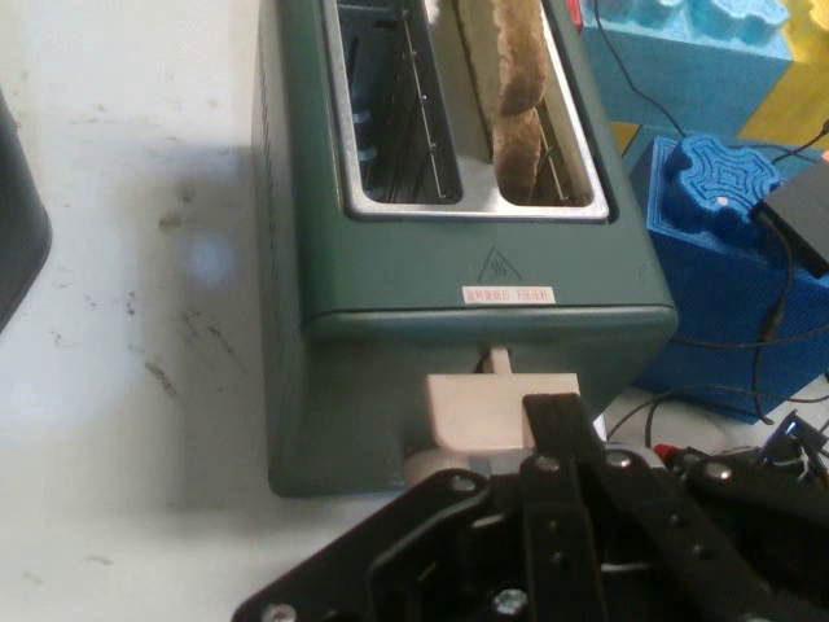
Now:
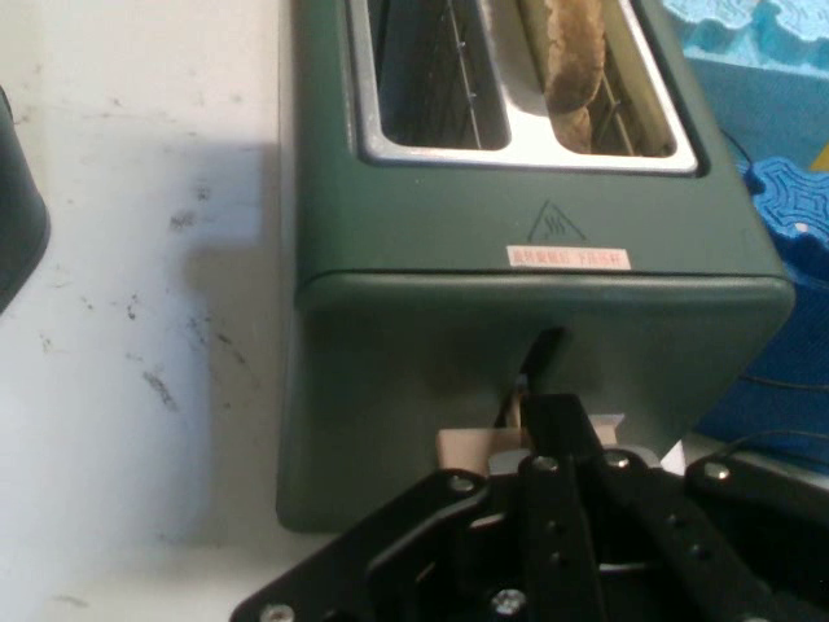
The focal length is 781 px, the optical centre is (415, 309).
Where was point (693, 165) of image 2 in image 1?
[605, 212]
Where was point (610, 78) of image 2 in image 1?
[545, 128]
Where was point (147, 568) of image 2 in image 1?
[160, 530]
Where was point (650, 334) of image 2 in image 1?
[571, 349]
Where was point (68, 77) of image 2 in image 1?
[54, 83]
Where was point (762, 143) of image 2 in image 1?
[692, 112]
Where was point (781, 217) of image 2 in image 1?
[705, 191]
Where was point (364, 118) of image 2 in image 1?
[349, 180]
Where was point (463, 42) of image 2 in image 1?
[424, 95]
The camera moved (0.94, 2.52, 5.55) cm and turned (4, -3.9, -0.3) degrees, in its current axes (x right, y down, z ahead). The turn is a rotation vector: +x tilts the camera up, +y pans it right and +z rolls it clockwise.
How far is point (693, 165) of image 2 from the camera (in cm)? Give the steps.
Same point in image 1: (605, 212)
Lens distortion: small
Without the rotation = (605, 212) rotated by (-4, 3.9, 0.3) degrees = (661, 267)
Parallax in y = 267 - 165 = 102 px
Pixels from centre = 267 - 309 = -42 px
Depth = (focal length * move down - pixels from centre * move ahead) / parallax = (781 * 2.52 - (-42) * 5.55) / 102 = (1968.12 - (-233.1)) / 102 = 2201.22 / 102 = 21.6 cm
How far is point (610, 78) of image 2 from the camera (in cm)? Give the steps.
Same point in image 1: (545, 128)
Lens distortion: small
Without the rotation = (545, 128) rotated by (-4, 3.9, 0.3) degrees = (599, 183)
Parallax in y = 183 - 78 = 105 px
Pixels from centre = 183 - 309 = -126 px
Depth = (focal length * move down - pixels from centre * move ahead) / parallax = (781 * 2.52 - (-126) * 5.55) / 105 = (1968.12 - (-699.3)) / 105 = 2667.42 / 105 = 25.4 cm
